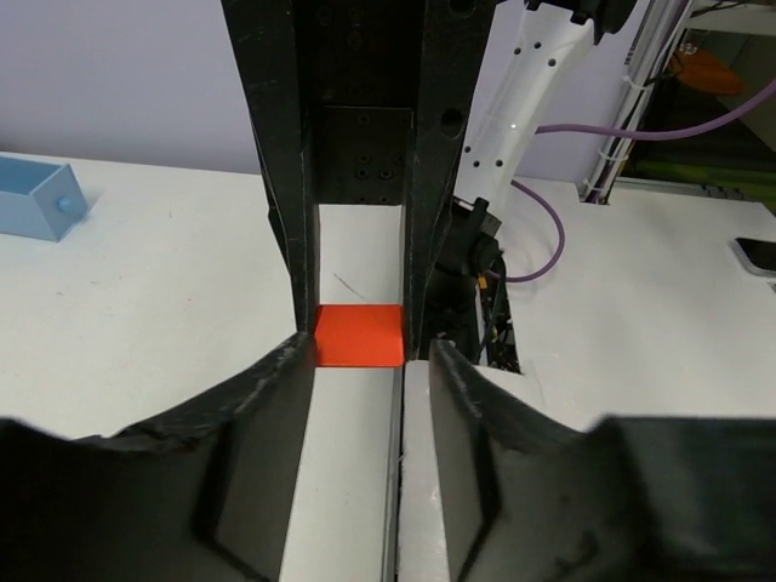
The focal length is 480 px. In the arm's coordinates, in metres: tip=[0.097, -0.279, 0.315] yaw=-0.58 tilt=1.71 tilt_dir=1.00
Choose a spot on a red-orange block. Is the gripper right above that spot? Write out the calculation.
Red-orange block: at (357, 336)
Where the gripper would land: (368, 360)
Gap right in the image ≈ -0.004 m
Gap up in the image ≈ 0.009 m
Image right, in the arm's axes = (cos(yaw), sin(yaw)) = (cos(-0.58), sin(-0.58)) = (0.836, -0.548)
Image up, in the arm's axes = (-sin(yaw), cos(yaw)) = (0.548, 0.836)
Move = gap right × image right + gap up × image up = -0.004 × (0.836, -0.548) + 0.009 × (0.548, 0.836) = (0.002, 0.010) m
Goal = tip + move = (0.097, -0.279) + (0.002, 0.010) = (0.099, -0.269) m
Length of the move = √(0.002² + 0.010²) = 0.010 m
Lined up (within 0.02 m)? 0.010 < 0.02, so yes
